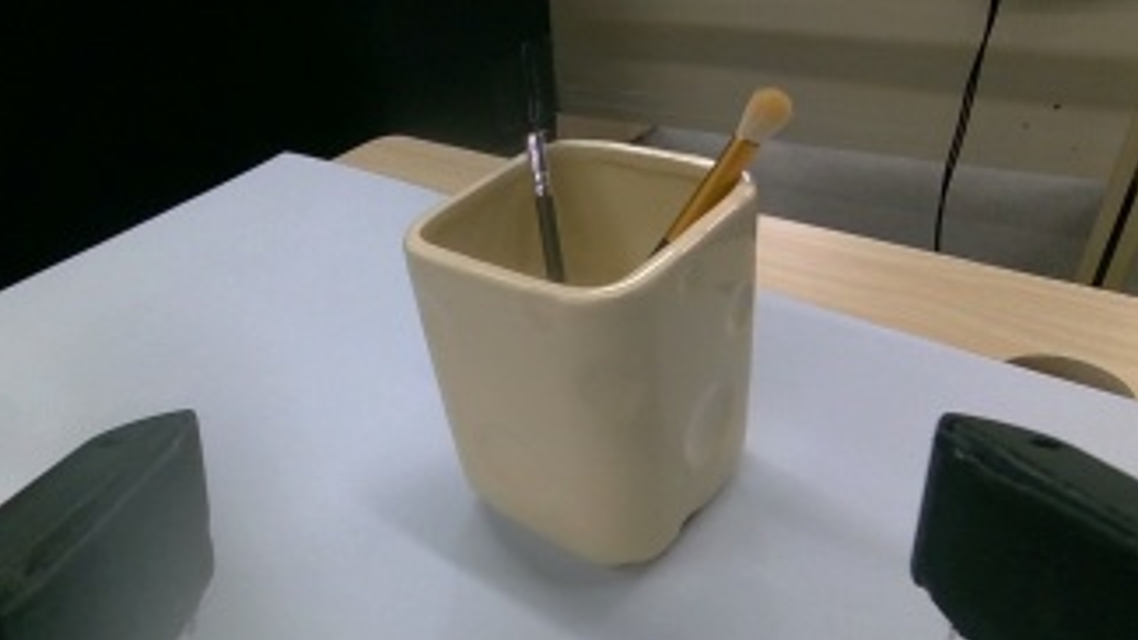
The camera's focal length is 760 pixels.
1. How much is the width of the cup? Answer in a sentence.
Edge to edge, the cup spans 9.7 cm.
